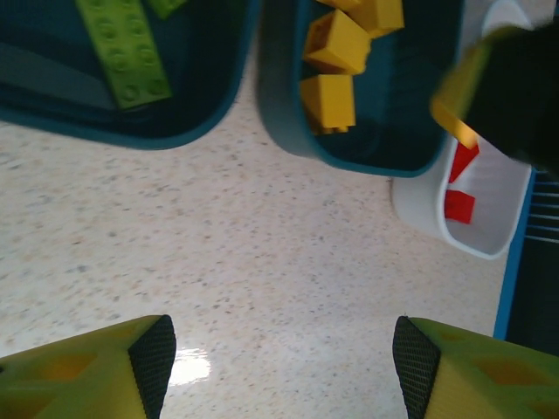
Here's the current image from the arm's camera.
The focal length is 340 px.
Please report the left/right offset of the green lego @ [117, 25] from the gripper.
Left 9.5 cm.

Check the distance from my fingertips to the white container @ [495, 179].
About 41.4 cm.

Estimate the camera's range to the green lego @ [117, 25].
About 19.0 cm.

camera image wise should i go up or down to be aiming at the green lego @ [117, 25]
Up.

